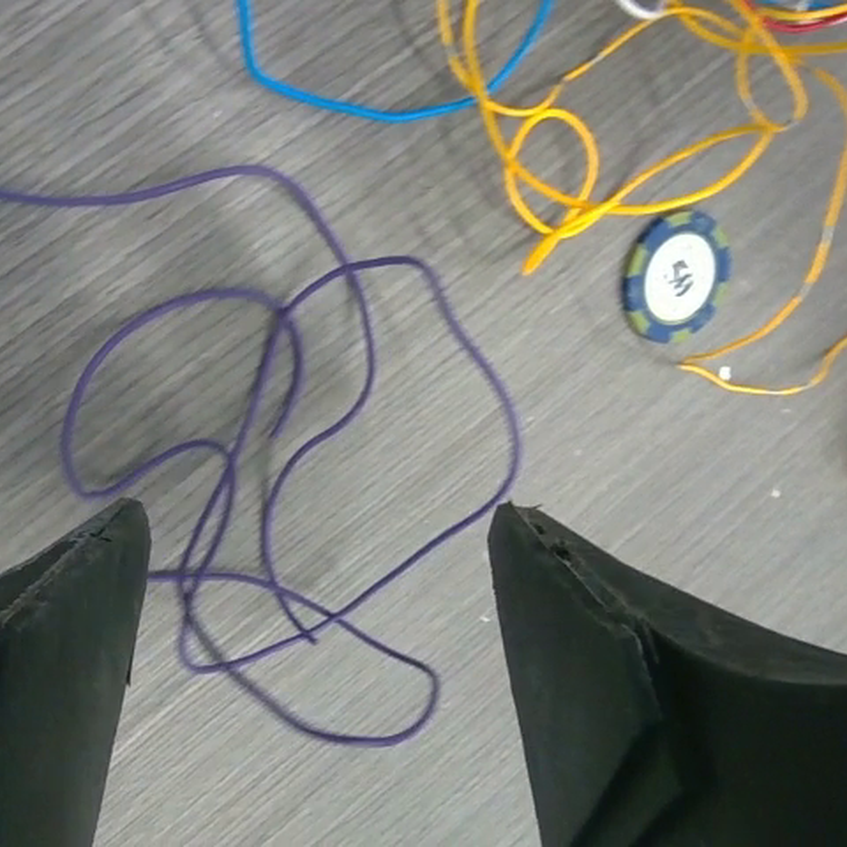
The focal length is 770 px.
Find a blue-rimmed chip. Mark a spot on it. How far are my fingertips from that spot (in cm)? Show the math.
Where the fingertips would meet: pixel (329, 519), depth ≈ 14.9 cm
Blue-rimmed chip: pixel (680, 254), depth ≈ 22.7 cm
Ahead = object depth − fingertip depth = 22.7 − 14.9 = 7.8 cm
Right of the fingertips ≈ 10.3 cm
Down from the fingertips ≈ -6.9 cm
Straight-line distance = √(ahead² + right² + down²) = √(7.8² + 10.3² + (-6.9)²) = 14.6 cm
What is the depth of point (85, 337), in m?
0.17
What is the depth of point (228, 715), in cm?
22.0
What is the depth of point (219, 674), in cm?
21.4
